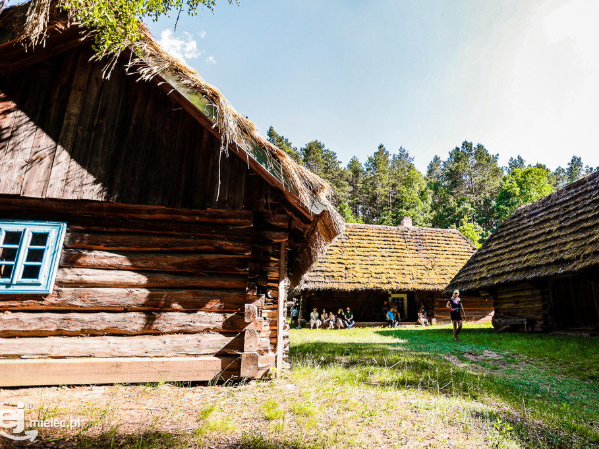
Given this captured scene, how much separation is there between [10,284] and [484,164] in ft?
191

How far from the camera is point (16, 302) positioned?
4.51m

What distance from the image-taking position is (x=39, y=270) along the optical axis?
460 cm

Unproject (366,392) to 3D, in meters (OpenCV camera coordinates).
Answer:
(0.93, 2.32, 4.45)

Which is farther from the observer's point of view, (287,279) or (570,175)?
(570,175)

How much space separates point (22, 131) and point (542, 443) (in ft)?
25.1

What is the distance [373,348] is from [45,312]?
24.1ft

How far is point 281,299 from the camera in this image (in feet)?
18.6

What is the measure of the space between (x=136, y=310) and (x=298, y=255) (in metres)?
4.58

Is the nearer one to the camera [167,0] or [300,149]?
[167,0]

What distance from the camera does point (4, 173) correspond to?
466 centimetres

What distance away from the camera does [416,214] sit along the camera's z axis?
40.6 meters

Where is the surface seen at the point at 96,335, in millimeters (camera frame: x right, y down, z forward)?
(-2836, 1554, 4581)

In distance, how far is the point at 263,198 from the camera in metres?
5.23

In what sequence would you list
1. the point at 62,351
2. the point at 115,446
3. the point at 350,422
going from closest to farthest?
1. the point at 115,446
2. the point at 350,422
3. the point at 62,351

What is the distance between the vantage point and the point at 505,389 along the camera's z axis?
497 centimetres

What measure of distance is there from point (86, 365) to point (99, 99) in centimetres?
402

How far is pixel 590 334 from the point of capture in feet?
29.7

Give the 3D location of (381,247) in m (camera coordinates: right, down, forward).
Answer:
(5.22, 1.44, 20.33)

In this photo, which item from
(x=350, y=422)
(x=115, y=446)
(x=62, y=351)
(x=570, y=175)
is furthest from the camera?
(x=570, y=175)

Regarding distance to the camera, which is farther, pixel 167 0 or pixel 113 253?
pixel 167 0

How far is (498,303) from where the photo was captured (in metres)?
13.1

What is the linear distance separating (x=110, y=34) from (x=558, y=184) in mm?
76643
